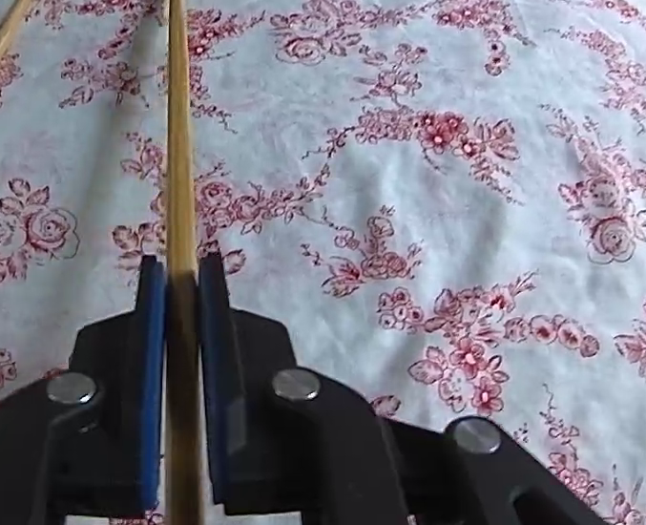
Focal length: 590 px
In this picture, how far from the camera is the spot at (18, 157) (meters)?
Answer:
0.177 meters
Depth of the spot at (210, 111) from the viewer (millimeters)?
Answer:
197 millimeters
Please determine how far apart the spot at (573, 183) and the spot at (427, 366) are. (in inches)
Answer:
3.5 inches
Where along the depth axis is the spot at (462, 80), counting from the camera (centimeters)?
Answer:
22.1 centimeters
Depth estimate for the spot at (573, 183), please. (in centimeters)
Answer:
19.7 centimeters
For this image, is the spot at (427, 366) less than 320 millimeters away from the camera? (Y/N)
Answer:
Y
